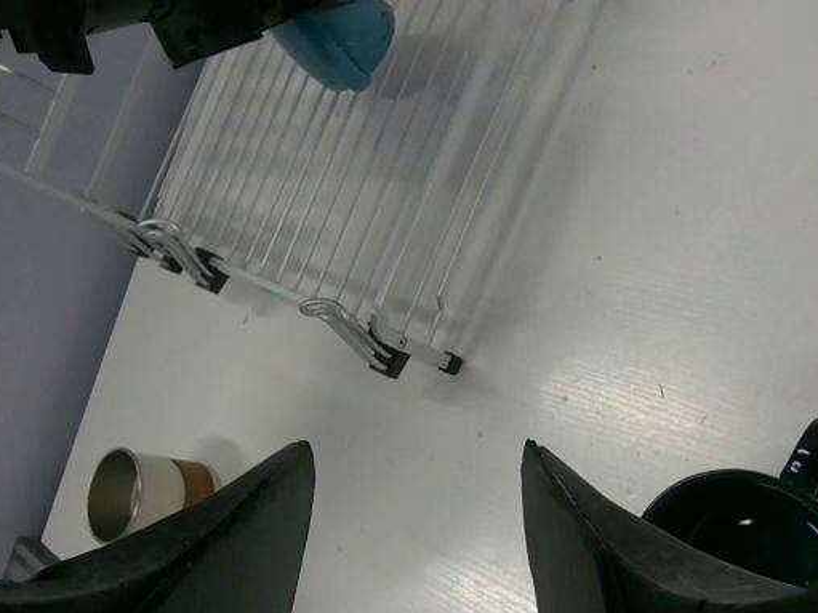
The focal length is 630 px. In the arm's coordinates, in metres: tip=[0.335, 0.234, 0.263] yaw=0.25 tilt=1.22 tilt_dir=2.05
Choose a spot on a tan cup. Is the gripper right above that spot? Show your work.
Tan cup: pixel (138, 488)
Where the gripper would land: (677, 518)
Error right in the image ≈ -0.380 m
Error up in the image ≈ 0.030 m
Image right, in the arm's axes = (cos(yaw), sin(yaw)) = (cos(0.25), sin(0.25)) = (0.969, 0.247)
Image up, in the arm's axes = (-sin(yaw), cos(yaw)) = (-0.247, 0.969)
Move = error right × image right + error up × image up = -0.380 × (0.969, 0.247) + 0.030 × (-0.247, 0.969) = (-0.376, -0.065) m
New position = tip + move = (0.335, 0.234) + (-0.376, -0.065) = (-0.041, 0.169) m
Distance to move = √((-0.376)² + (-0.065)²) = 0.382 m
Lined up (within 0.02 m)? 0.382 ≥ 0.02, so no
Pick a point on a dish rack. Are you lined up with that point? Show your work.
Dish rack: pixel (348, 200)
Where the gripper would land: (677, 518)
Error right in the image ≈ -0.246 m
Error up in the image ≈ 0.278 m
Image right, in the arm's axes = (cos(yaw), sin(yaw)) = (cos(0.25), sin(0.25)) = (0.969, 0.247)
Image up, in the arm's axes = (-sin(yaw), cos(yaw)) = (-0.247, 0.969)
Move = error right × image right + error up × image up = -0.246 × (0.969, 0.247) + 0.278 × (-0.247, 0.969) = (-0.307, 0.209) m
New position = tip + move = (0.335, 0.234) + (-0.307, 0.209) = (0.028, 0.443) m
Distance to move = √((-0.307)² + 0.209²) = 0.371 m
Lined up (within 0.02 m)? 0.371 ≥ 0.02, so no
